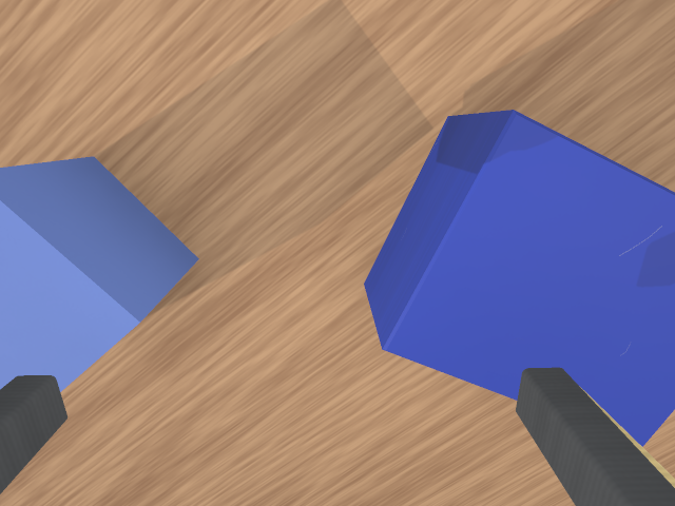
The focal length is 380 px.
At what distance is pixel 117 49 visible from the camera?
119mm

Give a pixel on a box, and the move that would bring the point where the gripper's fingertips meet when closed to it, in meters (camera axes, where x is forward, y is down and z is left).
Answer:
(562, 271), offset (0.016, -0.026, -0.067)

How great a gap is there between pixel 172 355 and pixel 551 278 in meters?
0.139

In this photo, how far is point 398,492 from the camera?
18.2 cm

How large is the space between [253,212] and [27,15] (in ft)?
0.295

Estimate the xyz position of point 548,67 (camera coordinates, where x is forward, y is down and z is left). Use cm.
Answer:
(12.7, -6.1, -7.0)

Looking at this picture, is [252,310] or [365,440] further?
[365,440]

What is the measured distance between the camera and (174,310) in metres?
0.148

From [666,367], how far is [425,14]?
125 mm

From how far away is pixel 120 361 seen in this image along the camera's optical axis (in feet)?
0.505

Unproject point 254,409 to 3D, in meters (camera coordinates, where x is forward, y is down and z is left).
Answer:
(0.164, 0.068, 0.036)

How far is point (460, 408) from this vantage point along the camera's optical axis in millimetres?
168

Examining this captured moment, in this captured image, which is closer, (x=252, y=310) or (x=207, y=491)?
(x=252, y=310)

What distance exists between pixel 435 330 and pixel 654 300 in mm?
58

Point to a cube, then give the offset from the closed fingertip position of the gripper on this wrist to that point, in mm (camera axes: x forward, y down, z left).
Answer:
[29,273], offset (8, -25, 64)

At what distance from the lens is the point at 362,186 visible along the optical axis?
0.136m

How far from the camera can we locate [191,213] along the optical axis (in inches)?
5.38

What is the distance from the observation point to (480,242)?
0.309ft
